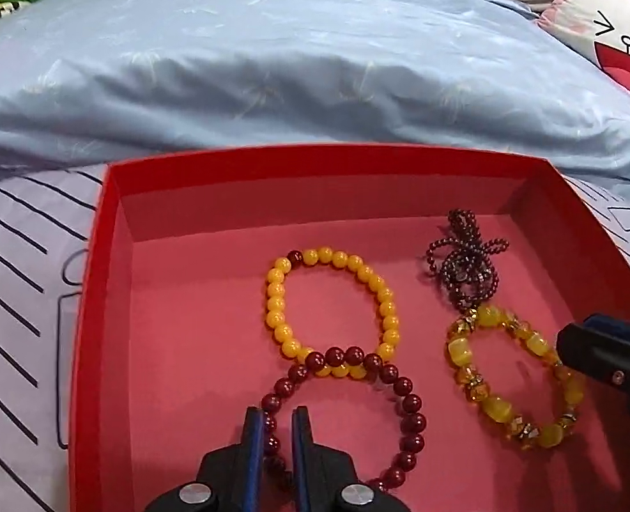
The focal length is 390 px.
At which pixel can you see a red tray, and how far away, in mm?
[98, 309], 118 mm

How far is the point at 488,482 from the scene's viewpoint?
0.128 meters

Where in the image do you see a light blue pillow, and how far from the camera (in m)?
(309,60), 0.292 m

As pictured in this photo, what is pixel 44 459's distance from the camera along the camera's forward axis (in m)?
0.110

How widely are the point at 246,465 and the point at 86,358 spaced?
5.8cm

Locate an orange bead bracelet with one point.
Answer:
(276, 309)

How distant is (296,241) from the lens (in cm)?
19.5

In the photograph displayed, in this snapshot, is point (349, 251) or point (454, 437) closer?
point (454, 437)

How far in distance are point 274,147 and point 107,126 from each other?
0.199 metres

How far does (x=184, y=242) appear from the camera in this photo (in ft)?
0.611

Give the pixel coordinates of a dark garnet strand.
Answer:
(468,264)

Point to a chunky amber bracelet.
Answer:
(487, 404)

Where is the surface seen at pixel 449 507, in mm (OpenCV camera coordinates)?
(54, 92, 121)

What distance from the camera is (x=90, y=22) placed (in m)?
0.347

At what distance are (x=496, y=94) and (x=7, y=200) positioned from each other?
416 millimetres

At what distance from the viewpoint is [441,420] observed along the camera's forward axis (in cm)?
14.5

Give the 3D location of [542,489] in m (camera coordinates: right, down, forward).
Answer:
(0.102, 0.094, 0.126)

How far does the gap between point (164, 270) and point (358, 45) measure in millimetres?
276

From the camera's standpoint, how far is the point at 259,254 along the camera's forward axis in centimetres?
18.7

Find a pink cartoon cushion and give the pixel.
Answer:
(608,34)

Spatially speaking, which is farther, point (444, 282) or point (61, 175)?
point (61, 175)

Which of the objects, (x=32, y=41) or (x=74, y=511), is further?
(x=32, y=41)

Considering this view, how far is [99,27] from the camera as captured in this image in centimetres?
32.6
